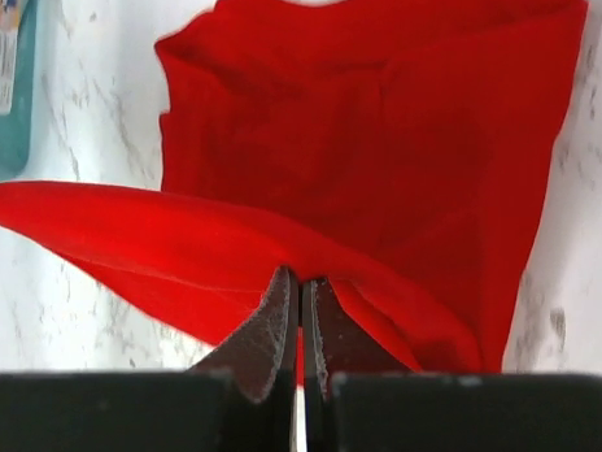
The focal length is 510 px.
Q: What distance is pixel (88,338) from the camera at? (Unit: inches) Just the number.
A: 21.1
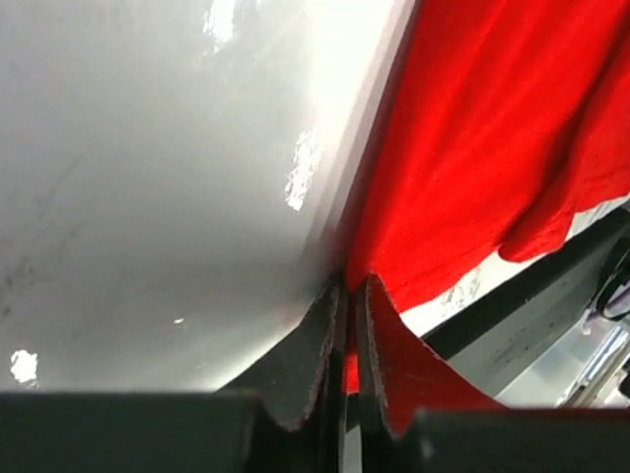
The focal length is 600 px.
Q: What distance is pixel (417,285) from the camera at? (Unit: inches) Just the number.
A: 7.2
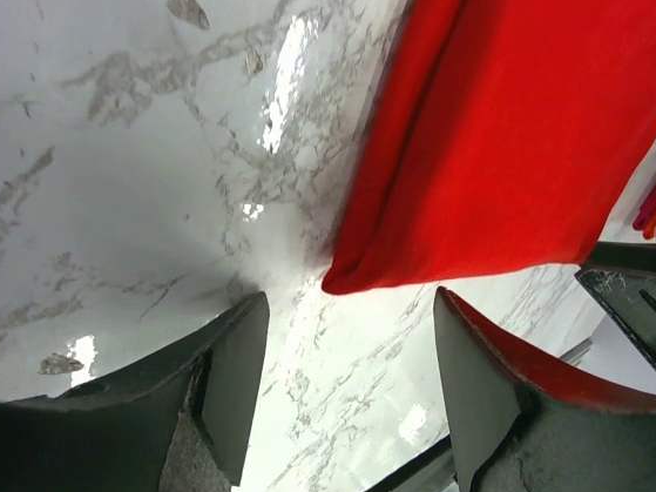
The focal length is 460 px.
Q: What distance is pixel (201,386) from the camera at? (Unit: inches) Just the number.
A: 3.4
